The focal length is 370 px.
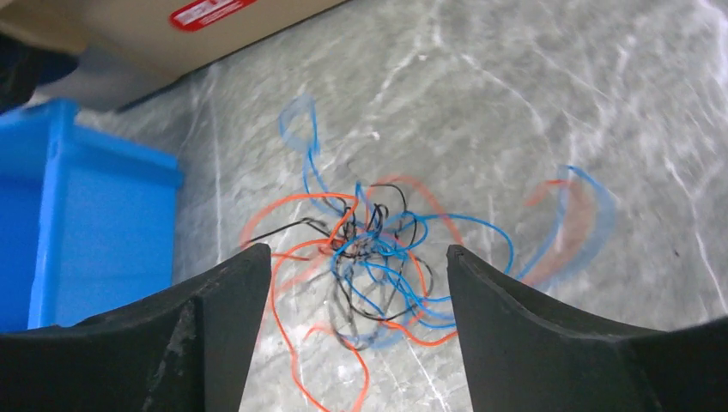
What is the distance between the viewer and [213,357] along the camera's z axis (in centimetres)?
9.6

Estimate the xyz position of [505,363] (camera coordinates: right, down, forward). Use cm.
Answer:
(3.1, 3.6, 8.4)

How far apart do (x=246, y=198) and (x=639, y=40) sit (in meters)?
0.319

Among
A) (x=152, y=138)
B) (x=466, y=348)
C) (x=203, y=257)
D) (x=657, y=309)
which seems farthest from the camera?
(x=152, y=138)

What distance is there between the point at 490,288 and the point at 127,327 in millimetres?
80

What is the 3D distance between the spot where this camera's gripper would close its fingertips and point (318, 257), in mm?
157

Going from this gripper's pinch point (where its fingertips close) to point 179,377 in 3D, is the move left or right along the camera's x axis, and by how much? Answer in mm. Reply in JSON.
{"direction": "left", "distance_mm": 36}

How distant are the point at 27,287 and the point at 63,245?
153mm

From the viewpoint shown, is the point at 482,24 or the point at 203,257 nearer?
the point at 482,24

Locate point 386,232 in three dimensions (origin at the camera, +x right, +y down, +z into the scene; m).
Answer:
(0.012, 0.021, 0.285)

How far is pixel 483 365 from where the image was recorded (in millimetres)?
100

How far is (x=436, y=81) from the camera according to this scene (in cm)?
28.8

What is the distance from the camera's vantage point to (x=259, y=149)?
1.090 feet

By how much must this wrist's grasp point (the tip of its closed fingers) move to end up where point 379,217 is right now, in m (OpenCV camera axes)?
(0.013, -0.008, 0.139)

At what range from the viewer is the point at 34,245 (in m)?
0.351

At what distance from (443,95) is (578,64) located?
0.309 ft

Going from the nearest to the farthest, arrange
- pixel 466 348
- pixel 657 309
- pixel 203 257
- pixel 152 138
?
pixel 466 348, pixel 657 309, pixel 203 257, pixel 152 138

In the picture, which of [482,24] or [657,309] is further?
[482,24]

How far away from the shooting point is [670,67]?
0.239 meters

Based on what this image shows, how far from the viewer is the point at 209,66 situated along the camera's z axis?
0.364m

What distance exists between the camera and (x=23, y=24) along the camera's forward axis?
23.7 centimetres

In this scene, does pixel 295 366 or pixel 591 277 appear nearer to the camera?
pixel 591 277

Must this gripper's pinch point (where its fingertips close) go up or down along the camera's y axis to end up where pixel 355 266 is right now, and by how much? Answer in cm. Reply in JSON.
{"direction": "down", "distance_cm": 3.0}

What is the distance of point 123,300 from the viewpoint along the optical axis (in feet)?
0.958

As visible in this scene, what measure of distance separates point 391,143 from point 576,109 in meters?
0.132

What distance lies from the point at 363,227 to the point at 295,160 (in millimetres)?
86

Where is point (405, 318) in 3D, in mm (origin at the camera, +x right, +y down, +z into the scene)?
(26, 83, 272)
